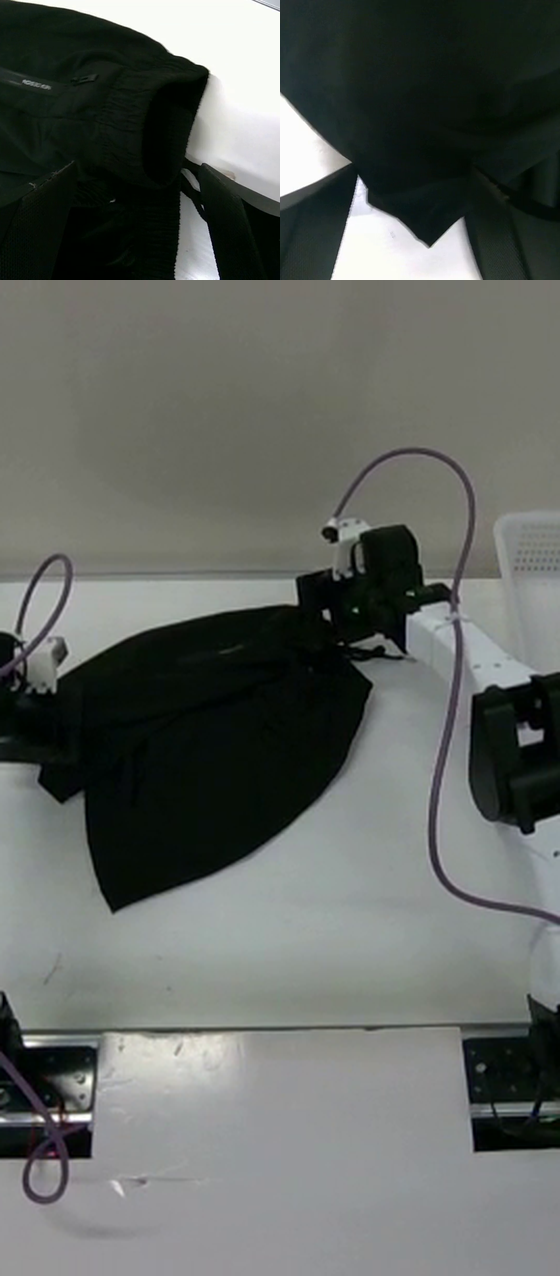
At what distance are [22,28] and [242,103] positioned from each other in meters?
0.22

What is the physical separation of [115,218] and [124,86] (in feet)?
0.36

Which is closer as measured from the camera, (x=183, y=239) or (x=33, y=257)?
(x=33, y=257)

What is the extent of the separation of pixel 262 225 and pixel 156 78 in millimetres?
108

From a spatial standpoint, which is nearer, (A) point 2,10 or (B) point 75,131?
(B) point 75,131

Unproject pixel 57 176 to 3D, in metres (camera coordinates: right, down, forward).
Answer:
(-0.042, 0.019, 0.118)

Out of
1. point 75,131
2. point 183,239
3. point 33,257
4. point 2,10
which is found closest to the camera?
point 33,257

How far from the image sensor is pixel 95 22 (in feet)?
0.68

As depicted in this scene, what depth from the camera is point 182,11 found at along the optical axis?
0.20m

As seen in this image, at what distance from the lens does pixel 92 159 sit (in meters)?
0.17

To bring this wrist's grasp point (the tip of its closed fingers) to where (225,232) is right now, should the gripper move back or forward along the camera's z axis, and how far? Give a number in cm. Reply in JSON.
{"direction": "back", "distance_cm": 5.2}

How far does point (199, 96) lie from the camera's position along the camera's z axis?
18.5cm

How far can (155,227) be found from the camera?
0.624 ft

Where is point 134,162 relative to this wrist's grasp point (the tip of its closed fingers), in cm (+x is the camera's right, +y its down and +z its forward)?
(-0.2, -0.3, -0.4)

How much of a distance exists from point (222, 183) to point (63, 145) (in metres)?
0.12

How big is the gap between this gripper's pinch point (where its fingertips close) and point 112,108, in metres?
0.04

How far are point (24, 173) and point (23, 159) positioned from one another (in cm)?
1.2

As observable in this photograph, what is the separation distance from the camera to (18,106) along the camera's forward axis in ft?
0.71

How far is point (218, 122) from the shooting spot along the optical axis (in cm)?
19.2

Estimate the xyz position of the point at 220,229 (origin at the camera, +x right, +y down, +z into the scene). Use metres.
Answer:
(0.037, 0.041, 0.102)

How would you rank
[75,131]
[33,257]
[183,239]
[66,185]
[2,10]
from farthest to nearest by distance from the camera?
[2,10] > [183,239] > [75,131] > [66,185] > [33,257]

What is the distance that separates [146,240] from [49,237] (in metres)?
0.10

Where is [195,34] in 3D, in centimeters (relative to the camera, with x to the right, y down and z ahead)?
(4.9, -9.2, 19.8)

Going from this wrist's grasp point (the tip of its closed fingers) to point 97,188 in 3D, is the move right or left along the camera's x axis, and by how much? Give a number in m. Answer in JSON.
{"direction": "left", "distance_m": 0.033}

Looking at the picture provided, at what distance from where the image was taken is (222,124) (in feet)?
0.63

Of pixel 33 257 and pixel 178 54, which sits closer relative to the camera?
pixel 33 257

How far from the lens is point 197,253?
0.634 feet
